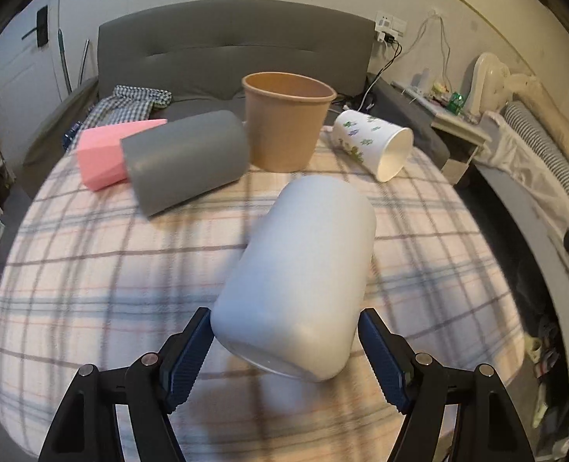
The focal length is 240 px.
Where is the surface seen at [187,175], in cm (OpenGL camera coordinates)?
(-7.4, 4.3, -16.9)

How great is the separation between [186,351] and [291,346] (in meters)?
0.040

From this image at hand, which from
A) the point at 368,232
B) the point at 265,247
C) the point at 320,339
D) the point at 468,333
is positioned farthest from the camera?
the point at 468,333

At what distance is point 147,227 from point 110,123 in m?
0.707

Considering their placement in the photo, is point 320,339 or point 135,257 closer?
point 320,339

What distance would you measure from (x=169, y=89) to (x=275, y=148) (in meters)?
0.869

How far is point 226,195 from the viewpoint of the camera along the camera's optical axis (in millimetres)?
215

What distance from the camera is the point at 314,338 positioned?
8.1 centimetres

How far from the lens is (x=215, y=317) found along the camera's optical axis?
0.306 feet

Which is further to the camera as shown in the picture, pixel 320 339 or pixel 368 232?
pixel 368 232

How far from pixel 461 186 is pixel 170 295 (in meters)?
1.792

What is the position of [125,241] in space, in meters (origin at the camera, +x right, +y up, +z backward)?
(-0.133, -0.006, -0.168)

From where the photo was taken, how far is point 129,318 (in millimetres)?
131

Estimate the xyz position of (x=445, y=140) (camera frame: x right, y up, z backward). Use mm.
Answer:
(981, 576, -1147)

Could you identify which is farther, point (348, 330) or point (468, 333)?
point (468, 333)

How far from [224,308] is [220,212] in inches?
4.80

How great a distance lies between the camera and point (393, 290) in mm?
176

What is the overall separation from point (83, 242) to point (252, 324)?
7.38 inches

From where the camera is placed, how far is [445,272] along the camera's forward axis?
196 mm

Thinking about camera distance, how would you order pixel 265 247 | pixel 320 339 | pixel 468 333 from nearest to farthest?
pixel 320 339, pixel 265 247, pixel 468 333

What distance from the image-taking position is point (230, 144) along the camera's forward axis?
18.0 centimetres

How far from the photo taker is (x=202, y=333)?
0.092 m

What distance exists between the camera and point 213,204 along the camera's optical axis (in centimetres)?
20.6
